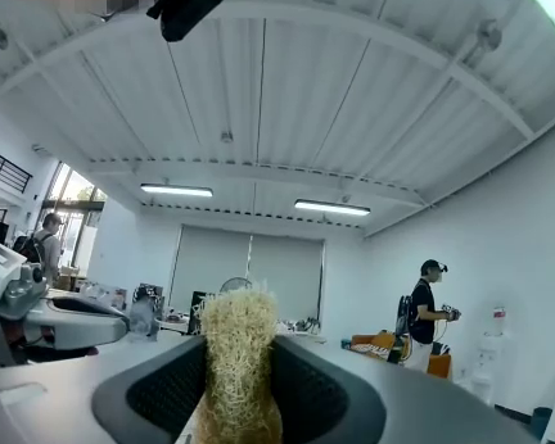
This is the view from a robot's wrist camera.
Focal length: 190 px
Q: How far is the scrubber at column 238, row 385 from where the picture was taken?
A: The distance between the lens and the scrubber at column 238, row 385 is 8 cm.
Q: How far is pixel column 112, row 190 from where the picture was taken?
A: The distance between the lens and pixel column 112, row 190 is 294 cm.
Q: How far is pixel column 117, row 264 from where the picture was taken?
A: The distance between the lens and pixel column 117, row 264 is 350 cm.
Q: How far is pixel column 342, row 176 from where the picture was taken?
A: The distance between the lens and pixel column 342, row 176 is 263 cm.
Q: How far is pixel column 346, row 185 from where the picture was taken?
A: The distance between the lens and pixel column 346, row 185 is 260 cm.
